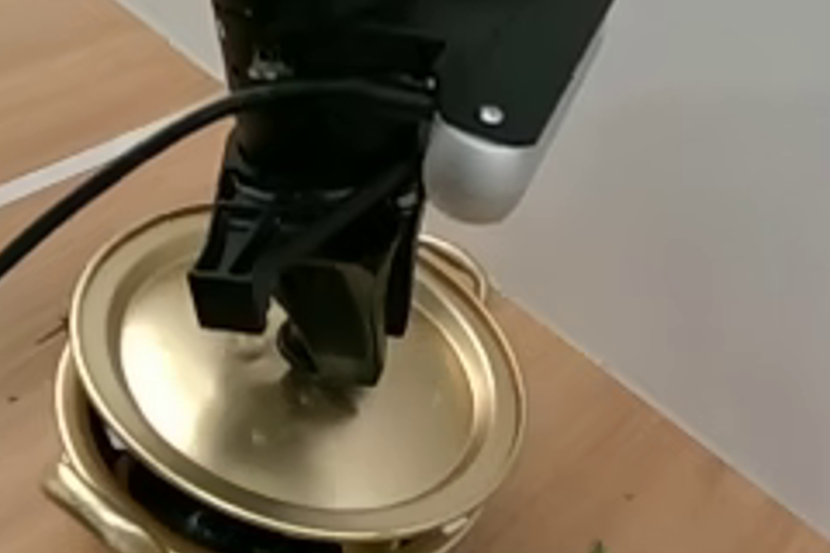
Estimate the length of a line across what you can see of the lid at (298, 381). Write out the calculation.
Actual size ≈ 16.6 cm
Opposite edges: (69, 335), (520, 427)
Size in pixels = √((520 - 69)² + (427 - 335)²) = 460 px
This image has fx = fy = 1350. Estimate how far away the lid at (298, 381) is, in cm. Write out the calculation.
Distance = focal length × actual size / size in pixels = 1350 × 16.6 / 460 = 48.7 cm
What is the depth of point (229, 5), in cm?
38.5
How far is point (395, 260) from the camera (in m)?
0.443
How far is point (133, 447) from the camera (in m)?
0.435
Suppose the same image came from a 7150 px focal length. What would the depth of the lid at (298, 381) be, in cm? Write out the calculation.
Distance = focal length × actual size / size in pixels = 7150 × 16.6 / 460 = 258.0 cm
